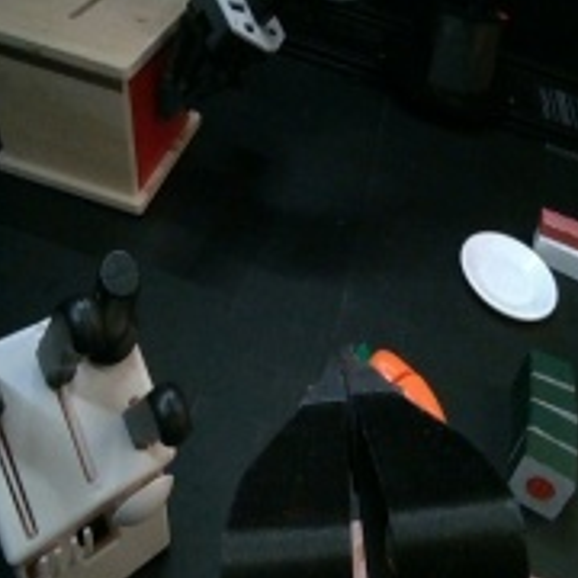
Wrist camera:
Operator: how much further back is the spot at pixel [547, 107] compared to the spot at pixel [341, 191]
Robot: About 0.17 metres further away.
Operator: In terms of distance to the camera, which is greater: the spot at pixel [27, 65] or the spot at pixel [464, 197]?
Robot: The spot at pixel [464, 197], it's more distant.
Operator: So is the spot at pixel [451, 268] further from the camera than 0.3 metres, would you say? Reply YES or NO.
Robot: YES
